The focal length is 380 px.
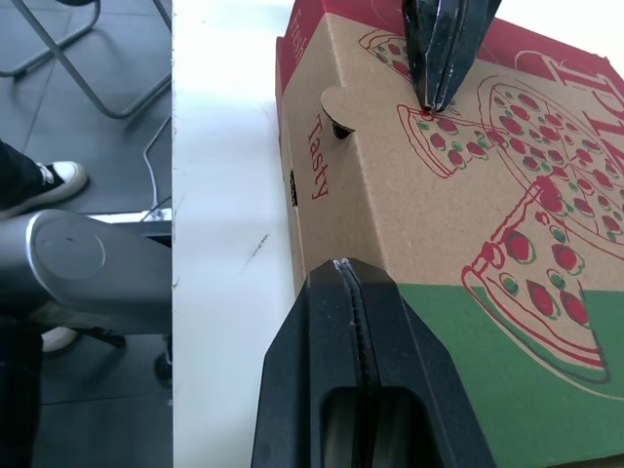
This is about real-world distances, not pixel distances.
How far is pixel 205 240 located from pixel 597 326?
0.598 feet

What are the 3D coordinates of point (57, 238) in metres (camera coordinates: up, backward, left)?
(-0.002, -0.308, 0.207)

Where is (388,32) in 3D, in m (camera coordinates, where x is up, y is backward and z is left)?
(0.092, -0.173, -0.034)

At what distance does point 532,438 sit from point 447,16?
0.439 feet

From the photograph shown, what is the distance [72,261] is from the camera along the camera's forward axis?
1.032 ft

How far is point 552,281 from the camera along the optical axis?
0.125 metres

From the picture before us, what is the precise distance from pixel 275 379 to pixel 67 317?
0.335 meters

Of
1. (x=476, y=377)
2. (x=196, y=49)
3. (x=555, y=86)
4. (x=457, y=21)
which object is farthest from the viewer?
(x=196, y=49)

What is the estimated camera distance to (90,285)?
0.324 m

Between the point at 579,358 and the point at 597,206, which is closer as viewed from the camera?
the point at 579,358

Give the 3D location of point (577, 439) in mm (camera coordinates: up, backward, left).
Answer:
(-52, -97, -68)

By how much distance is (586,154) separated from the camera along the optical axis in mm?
182

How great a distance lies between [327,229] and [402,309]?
0.060 meters

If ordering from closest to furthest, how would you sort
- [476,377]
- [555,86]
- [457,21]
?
[476,377], [457,21], [555,86]

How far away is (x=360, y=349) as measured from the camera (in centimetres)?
6.4

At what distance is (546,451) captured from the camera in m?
0.093

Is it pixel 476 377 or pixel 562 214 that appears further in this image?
pixel 562 214

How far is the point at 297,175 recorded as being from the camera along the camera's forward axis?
0.159 metres

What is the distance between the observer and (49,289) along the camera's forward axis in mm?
294

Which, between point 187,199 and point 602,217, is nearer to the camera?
point 602,217

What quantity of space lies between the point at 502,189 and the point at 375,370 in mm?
109

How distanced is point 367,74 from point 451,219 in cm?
6.8

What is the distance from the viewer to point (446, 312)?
103 mm
